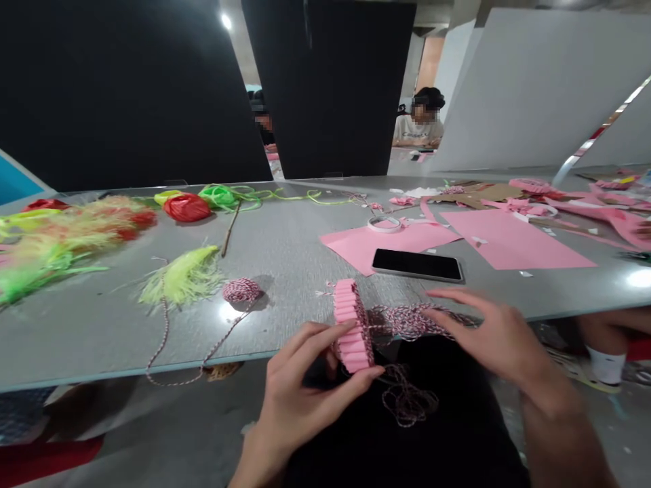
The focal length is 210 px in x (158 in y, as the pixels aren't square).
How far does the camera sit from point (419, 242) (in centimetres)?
49.0

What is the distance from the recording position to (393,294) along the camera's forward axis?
36.4cm

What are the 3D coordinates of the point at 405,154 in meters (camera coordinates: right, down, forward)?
(0.576, -0.854, 1.476)

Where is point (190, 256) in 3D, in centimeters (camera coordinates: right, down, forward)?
(-27.7, 3.3, 47.3)

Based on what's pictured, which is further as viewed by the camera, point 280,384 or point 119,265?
point 119,265

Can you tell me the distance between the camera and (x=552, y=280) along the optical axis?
370 millimetres

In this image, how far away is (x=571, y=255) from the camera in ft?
1.415

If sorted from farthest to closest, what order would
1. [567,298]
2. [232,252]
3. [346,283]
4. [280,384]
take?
[232,252]
[567,298]
[346,283]
[280,384]

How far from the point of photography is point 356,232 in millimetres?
546

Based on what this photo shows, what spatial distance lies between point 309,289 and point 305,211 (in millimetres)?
386

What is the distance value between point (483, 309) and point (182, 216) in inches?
28.79

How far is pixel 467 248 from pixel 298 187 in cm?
68.6

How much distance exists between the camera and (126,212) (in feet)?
2.119

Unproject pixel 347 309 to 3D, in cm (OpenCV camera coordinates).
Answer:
(2.5, 9.7, 23.7)

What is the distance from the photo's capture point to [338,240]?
519 millimetres

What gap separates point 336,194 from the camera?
0.794 metres

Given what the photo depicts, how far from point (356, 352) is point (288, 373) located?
0.064 m

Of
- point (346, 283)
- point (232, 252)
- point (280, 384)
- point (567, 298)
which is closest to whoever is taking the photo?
point (280, 384)

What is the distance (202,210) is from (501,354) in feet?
2.469

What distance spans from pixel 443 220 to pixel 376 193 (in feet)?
0.998

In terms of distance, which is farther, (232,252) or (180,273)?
(232,252)

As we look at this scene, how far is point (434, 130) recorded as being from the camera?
1.844 m
